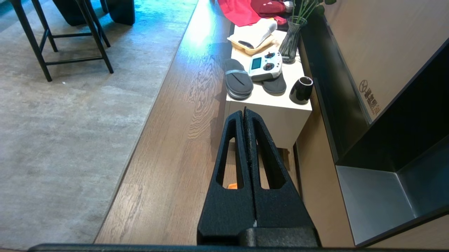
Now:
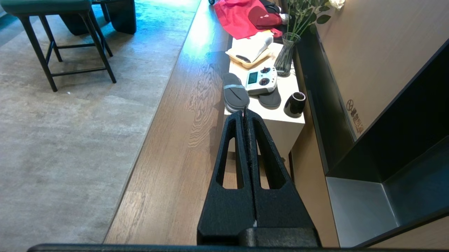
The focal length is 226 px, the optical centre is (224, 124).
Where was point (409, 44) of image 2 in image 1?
[435, 10]
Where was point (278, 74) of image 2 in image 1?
[283, 60]
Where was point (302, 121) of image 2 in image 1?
[309, 108]
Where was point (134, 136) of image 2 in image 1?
[132, 127]
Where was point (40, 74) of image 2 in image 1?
[34, 64]
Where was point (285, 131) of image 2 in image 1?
[290, 119]
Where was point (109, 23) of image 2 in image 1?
[107, 14]
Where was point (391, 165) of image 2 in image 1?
[407, 152]
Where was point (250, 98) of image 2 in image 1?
[254, 85]
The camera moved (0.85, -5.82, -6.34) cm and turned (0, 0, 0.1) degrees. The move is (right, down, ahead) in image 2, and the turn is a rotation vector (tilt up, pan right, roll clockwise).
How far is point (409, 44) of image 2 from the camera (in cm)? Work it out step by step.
Same point in image 1: (435, 10)
Lens distortion: small
With the camera's turn undone = (435, 10) rotated by (0, 0, -0.1) degrees = (435, 10)
Parallax in y = 10 - 44 = -34 px
Pixels from centre = 10 - 124 = -114 px
Depth = (focal length × move down - pixels from centre × move ahead) / parallax = (226 × (-5.82) - (-114) × (-6.34)) / (-34) = (-1315.32 - 722.76) / (-34) = -2038.08 / (-34) = 59.9 cm
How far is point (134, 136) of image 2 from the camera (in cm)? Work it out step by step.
Same point in image 1: (132, 127)
Lens distortion: small
With the camera's turn undone = (132, 127) rotated by (0, 0, -0.1) degrees = (132, 127)
Parallax in y = 127 - 136 = -9 px, too small to triangulate
Depth by eye ≈ 139.9 cm
